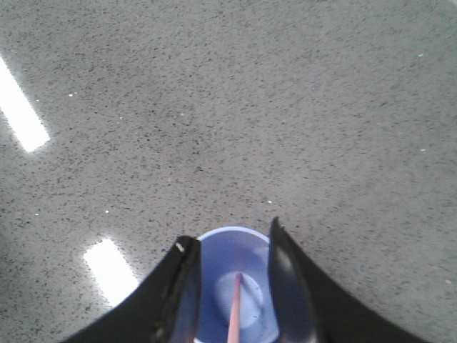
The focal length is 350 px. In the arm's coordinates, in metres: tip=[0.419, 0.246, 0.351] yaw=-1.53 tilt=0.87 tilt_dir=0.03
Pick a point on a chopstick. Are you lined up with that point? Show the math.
Chopstick: pixel (235, 308)
Where the gripper would land if lowered straight down: (234, 315)
Error right in the picture ~ 0.000 m
Error up in the picture ~ 0.007 m
Picture right, in the arm's axes = (cos(yaw), sin(yaw)) = (cos(-1.53), sin(-1.53)) = (0.041, -0.999)
Picture up, in the arm's axes = (-sin(yaw), cos(yaw)) = (0.999, 0.041)
Move = error right * picture right + error up * picture up = 0.000 * (0.041, -0.999) + 0.007 * (0.999, 0.041) = (0.007, 0.000) m
Goal = tip + move = (0.419, 0.246) + (0.007, 0.000) = (0.426, 0.246) m
Distance to move = sqrt(0.007**2 + 0.000**2) = 0.007 m
Lined up (within 0.02 m)? 0.007 < 0.02, so yes
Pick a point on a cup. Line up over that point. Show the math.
Cup: pixel (215, 274)
Where the gripper would land if lowered straight down: (234, 315)
Error right in the picture ~ -0.016 m
Error up in the picture ~ 0.036 m
Picture right, in the arm's axes = (cos(yaw), sin(yaw)) = (cos(-1.53), sin(-1.53)) = (0.041, -0.999)
Picture up, in the arm's axes = (-sin(yaw), cos(yaw)) = (0.999, 0.041)
Move = error right * picture right + error up * picture up = -0.016 * (0.041, -0.999) + 0.036 * (0.999, 0.041) = (0.035, 0.017) m
Goal = tip + move = (0.419, 0.246) + (0.035, 0.017) = (0.454, 0.263) m
Distance to move = sqrt(0.035**2 + 0.017**2) = 0.039 m
Lined up already (within 0.02 m)? 0.039 >= 0.02, so no
